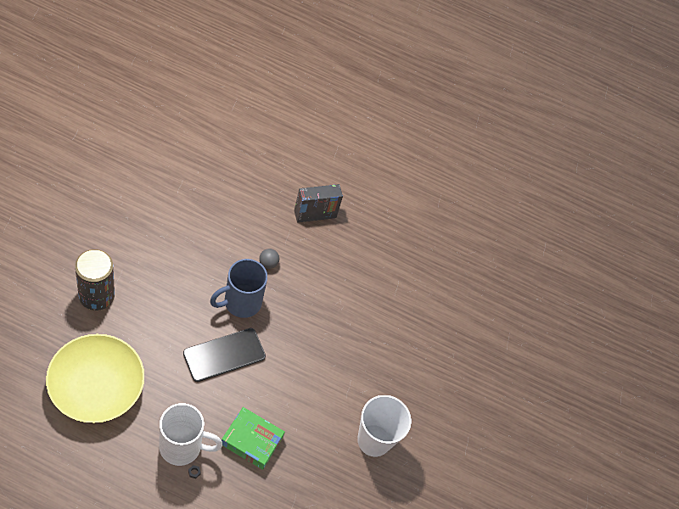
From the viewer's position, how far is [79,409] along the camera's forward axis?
5.892 feet

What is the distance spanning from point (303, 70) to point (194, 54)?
0.791ft

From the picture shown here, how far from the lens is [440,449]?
187.9 centimetres

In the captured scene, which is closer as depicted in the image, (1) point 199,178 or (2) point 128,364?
(2) point 128,364

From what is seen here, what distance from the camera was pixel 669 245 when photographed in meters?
2.198

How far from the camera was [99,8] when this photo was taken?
2.266 m

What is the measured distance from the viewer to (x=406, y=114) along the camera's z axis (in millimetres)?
2258

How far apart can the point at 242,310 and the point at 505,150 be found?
72.4 cm

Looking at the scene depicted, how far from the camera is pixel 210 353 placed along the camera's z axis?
189.0 cm

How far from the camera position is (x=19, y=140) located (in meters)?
2.062

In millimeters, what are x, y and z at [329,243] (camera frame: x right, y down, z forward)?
(-20, -21, 2060)

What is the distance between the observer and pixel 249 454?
178.5 cm

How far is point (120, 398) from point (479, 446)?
2.174 ft

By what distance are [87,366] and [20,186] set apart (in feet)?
1.354

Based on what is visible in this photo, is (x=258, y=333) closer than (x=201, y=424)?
No

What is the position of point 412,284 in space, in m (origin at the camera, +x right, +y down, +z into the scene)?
(0.147, 0.060, 2.045)

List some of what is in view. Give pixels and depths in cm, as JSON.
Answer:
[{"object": "mug", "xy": [245, 281], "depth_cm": 196.5}, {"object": "box", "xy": [318, 203], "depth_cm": 202.4}]

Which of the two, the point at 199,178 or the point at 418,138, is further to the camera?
the point at 418,138
